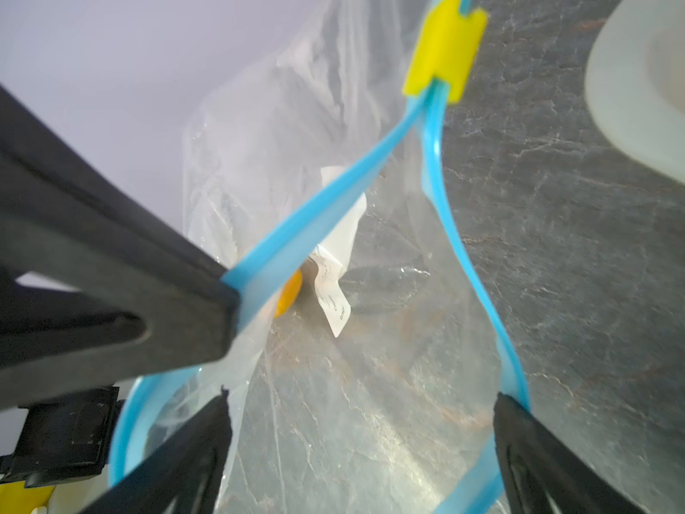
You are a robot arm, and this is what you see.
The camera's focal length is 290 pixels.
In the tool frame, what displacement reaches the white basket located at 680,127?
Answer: right 3.2 in, then up 3.2 in, then forward 0.6 in
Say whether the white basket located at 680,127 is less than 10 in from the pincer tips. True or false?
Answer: true
